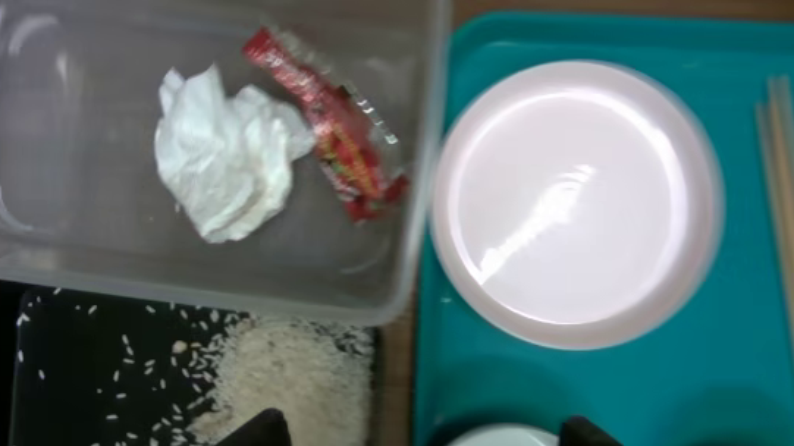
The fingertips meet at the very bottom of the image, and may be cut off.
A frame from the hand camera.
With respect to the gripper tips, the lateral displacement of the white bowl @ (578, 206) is 10.4cm to the right.
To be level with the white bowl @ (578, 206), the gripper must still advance 23.6cm.
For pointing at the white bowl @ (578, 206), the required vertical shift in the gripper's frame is down.
